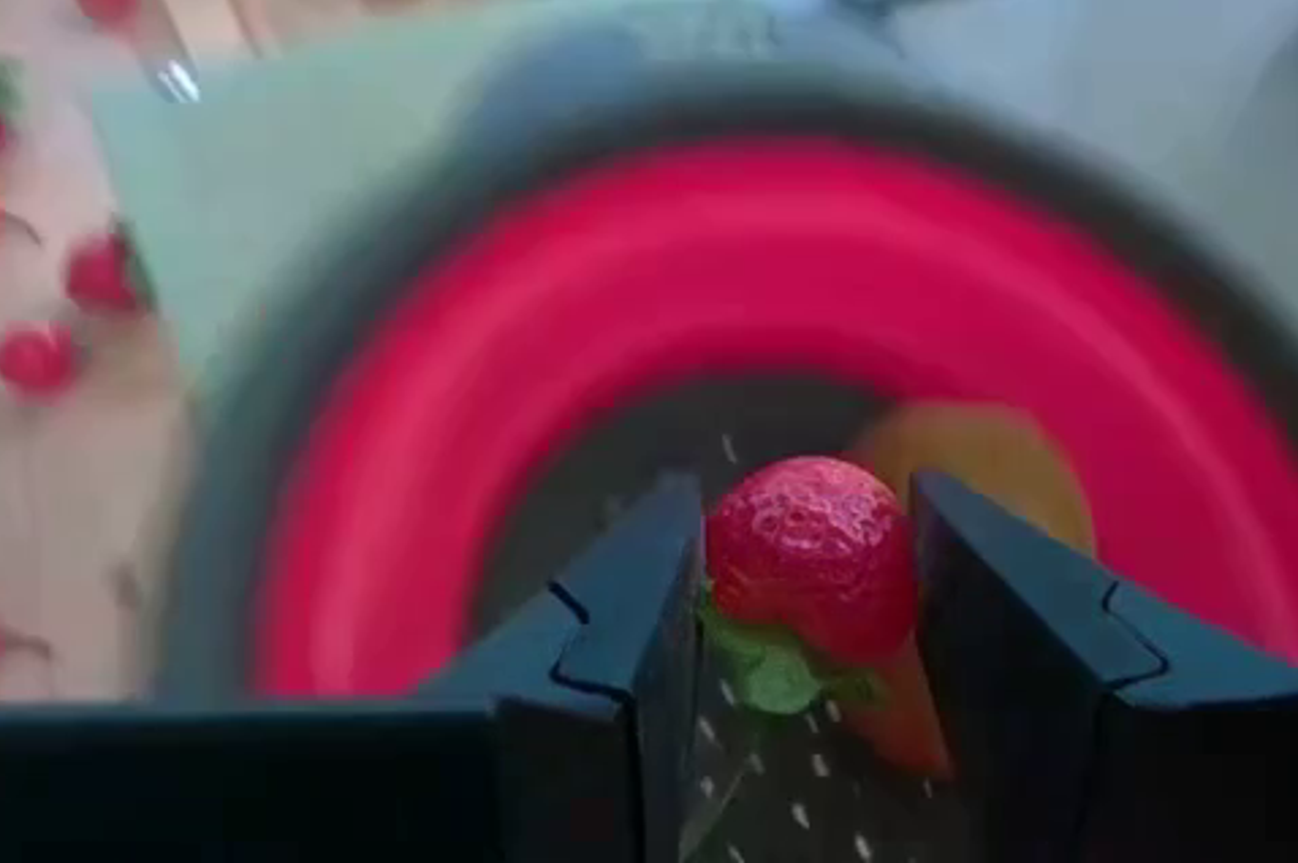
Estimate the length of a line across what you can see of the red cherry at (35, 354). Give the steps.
True size ≈ 2.7 cm
Edges: (35, 327), (35, 397)
Size in the image = 397 - 327 = 70 px
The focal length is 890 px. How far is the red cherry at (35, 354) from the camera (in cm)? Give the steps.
Depth = focal length · true size / size in the image = 890 · 2.7 / 70 = 34.3 cm
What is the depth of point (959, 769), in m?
0.086
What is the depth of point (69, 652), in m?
0.293
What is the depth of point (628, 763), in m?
0.064
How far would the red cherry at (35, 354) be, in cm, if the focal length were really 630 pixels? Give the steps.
Depth = focal length · true size / size in the image = 630 · 2.7 / 70 = 24.3 cm
